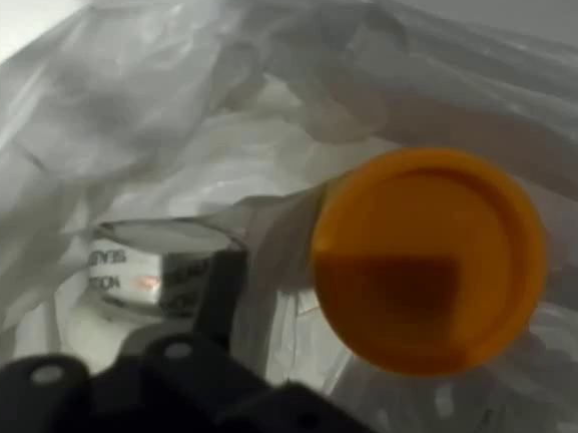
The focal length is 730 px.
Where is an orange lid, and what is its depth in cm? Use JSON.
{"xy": [431, 262], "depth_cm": 16.0}
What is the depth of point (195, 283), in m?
0.170
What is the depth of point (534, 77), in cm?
14.9
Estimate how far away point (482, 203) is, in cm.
15.7
